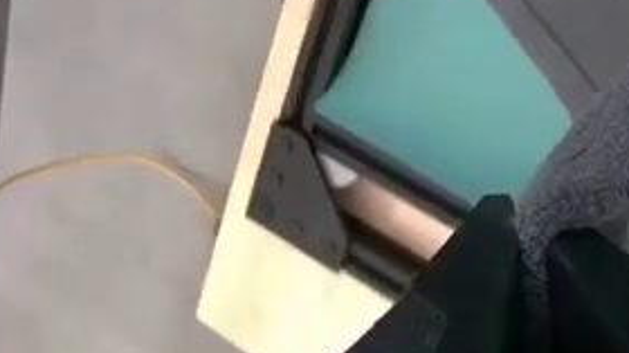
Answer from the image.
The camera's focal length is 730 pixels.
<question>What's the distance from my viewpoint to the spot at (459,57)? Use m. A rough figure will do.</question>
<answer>0.33 metres</answer>
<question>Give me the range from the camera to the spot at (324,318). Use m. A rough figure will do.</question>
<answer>0.43 metres</answer>
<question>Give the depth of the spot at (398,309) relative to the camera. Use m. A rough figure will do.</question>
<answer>0.07 metres</answer>
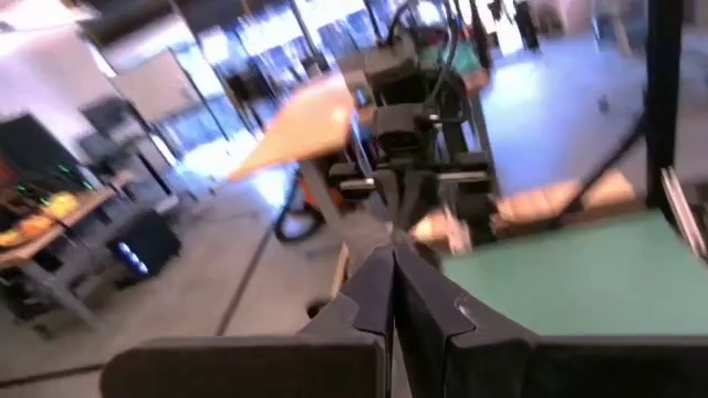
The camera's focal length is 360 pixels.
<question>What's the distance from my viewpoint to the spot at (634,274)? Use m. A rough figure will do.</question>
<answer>0.66 metres</answer>
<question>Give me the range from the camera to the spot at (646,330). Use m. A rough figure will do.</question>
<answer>0.58 metres</answer>
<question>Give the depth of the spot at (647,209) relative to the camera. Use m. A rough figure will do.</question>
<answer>0.76 metres</answer>
